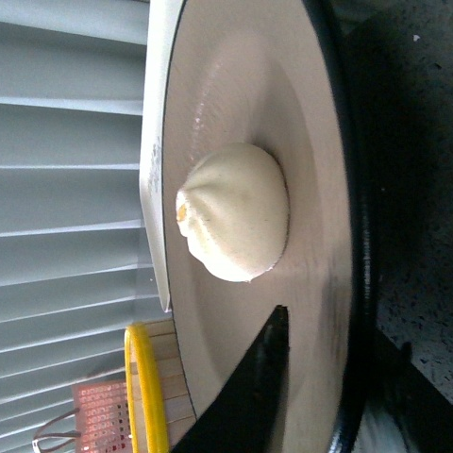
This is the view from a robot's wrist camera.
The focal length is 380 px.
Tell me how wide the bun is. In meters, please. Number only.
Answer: 0.043
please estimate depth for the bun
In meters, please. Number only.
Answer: 0.137
